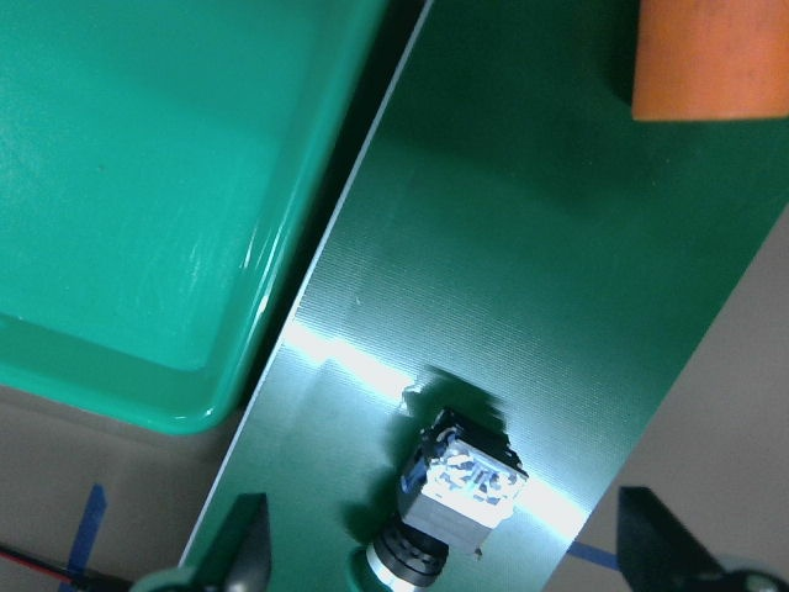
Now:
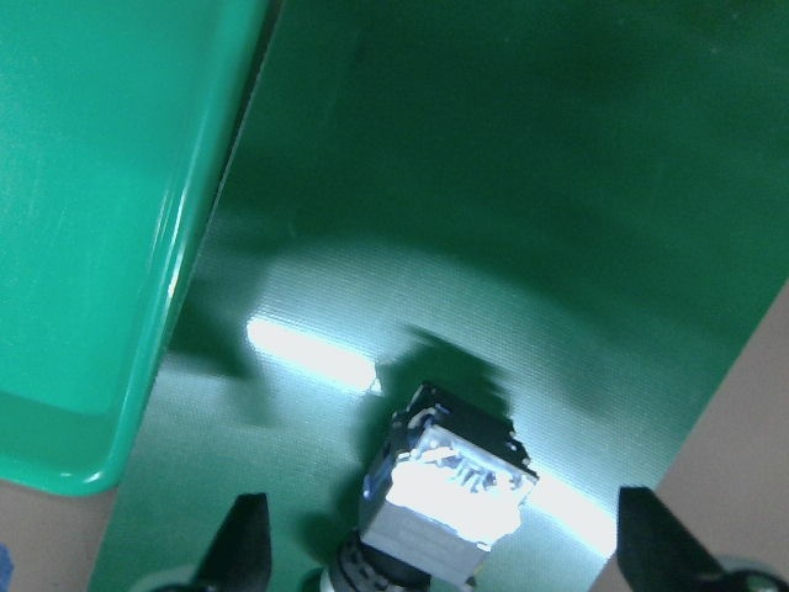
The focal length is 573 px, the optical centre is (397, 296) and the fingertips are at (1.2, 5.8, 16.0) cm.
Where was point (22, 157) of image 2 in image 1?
[155, 156]
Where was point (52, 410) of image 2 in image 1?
[155, 366]
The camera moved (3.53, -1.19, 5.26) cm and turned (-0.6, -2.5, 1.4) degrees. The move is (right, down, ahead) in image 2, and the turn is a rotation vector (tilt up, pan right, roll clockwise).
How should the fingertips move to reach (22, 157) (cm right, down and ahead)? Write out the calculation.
Same point in image 1: (155, 156)
Lens distortion: small
With the camera's turn undone = (155, 156) rotated by (0.6, 2.5, -1.4) degrees = (180, 158)
Shift in x = 180 − 22 = 158 px
Pixels from centre = 180 − 397 = -217 px
Depth = (focal length × move right − pixels from centre × move ahead) / shift = (573 × 3.53 − (-217) × 5.26) / 158 = (2022.69 − (-1141.42)) / 158 = 3164.11 / 158 = 20.0 cm
Right of the camera = (x − centre x) × depth / focal length = (22 − 397) × 20.0 / 573 = -13.1 cm
Down from the camera = (y − centre y) × depth / focal length = (157 − 296) × 20.0 / 573 = -4.9 cm
From the fingertips = (right, down, depth) − fingertips = (-13.1, -4.9, 20.0) − (1.2, 5.8, 16.0) = (-14.3, -10.7, 4.0) cm
If I closed now, would that point be between the fingertips? no
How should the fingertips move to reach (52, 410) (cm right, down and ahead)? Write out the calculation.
Same point in image 1: (155, 366)
Lens distortion: small
With the camera's turn undone = (155, 366) rotated by (0.6, 2.5, -1.4) degrees = (186, 364)
Shift in x = 186 − 52 = 134 px
Pixels from centre = 186 − 397 = -211 px
Depth = (focal length × move right − pixels from centre × move ahead) / shift = (573 × 3.53 − (-211) × 5.26) / 134 = (2022.69 − (-1109.86)) / 134 = 3132.55 / 134 = 23.4 cm
Right of the camera = (x − centre x) × depth / focal length = (52 − 397) × 23.4 / 573 = -14.1 cm
Down from the camera = (y − centre y) × depth / focal length = (410 − 296) × 23.4 / 573 = 4.7 cm
From the fingertips = (right, down, depth) − fingertips = (-14.1, 4.7, 23.4) − (1.2, 5.8, 16.0) = (-15.3, -1.1, 7.4) cm
If I closed now, would that point be between the fingertips? no
